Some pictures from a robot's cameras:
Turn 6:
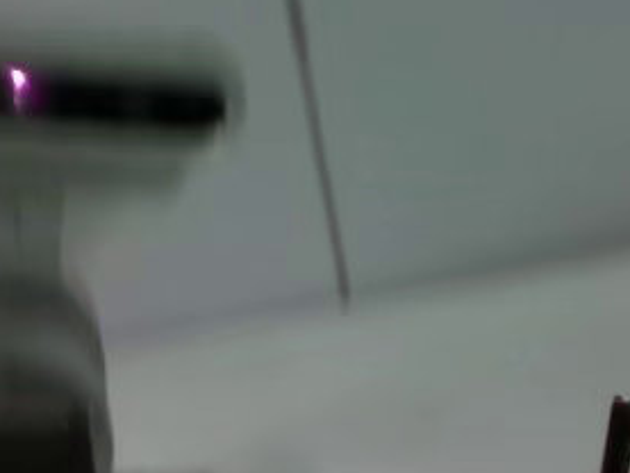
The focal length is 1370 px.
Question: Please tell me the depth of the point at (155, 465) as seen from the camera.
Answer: ~0.677 m

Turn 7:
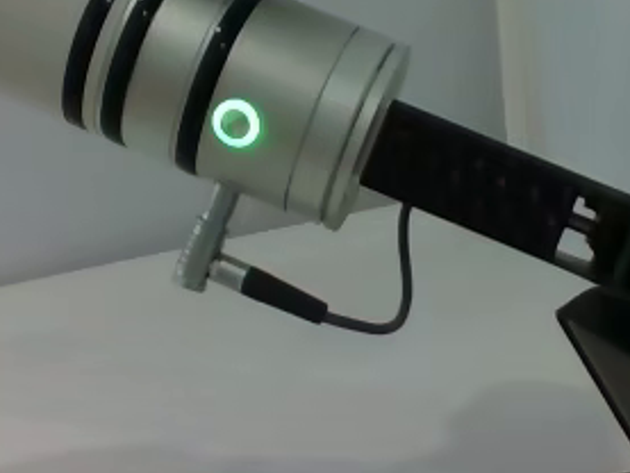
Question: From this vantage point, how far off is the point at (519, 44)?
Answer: ~0.930 m

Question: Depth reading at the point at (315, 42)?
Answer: ~0.345 m

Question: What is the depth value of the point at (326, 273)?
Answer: ~0.769 m

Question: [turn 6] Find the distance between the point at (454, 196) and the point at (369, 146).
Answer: ~0.058 m

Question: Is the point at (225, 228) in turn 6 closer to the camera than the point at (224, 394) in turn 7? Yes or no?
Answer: no

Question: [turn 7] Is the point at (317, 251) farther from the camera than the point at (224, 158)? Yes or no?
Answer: yes

